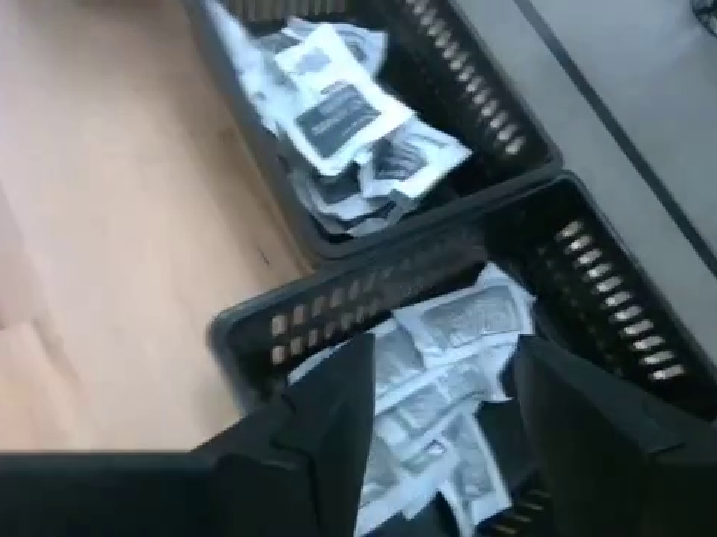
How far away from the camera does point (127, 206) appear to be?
198 millimetres

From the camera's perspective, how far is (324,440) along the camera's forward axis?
65 millimetres

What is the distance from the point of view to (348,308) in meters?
0.18

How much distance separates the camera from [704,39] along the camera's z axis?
186.1 cm

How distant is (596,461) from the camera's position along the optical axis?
69 mm

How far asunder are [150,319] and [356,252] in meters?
0.08

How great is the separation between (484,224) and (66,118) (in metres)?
0.17

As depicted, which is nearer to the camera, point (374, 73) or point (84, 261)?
point (84, 261)

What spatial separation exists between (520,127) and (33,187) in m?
0.19

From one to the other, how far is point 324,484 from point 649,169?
1.71 metres

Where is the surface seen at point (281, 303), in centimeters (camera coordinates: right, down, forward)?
(-2.2, 1.0, 14.3)

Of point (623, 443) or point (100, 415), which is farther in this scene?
point (100, 415)

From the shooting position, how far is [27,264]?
18.1 centimetres

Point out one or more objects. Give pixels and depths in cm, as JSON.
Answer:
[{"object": "basket", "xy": [625, 336], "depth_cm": 19.2}]

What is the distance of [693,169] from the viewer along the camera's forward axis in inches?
59.87

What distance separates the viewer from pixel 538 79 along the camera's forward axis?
150.7 centimetres

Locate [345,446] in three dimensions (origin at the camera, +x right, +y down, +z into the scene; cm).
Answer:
(-0.2, 2.8, 7.7)

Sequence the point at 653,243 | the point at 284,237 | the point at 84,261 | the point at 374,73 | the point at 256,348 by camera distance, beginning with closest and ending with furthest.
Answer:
1. the point at 256,348
2. the point at 84,261
3. the point at 284,237
4. the point at 374,73
5. the point at 653,243
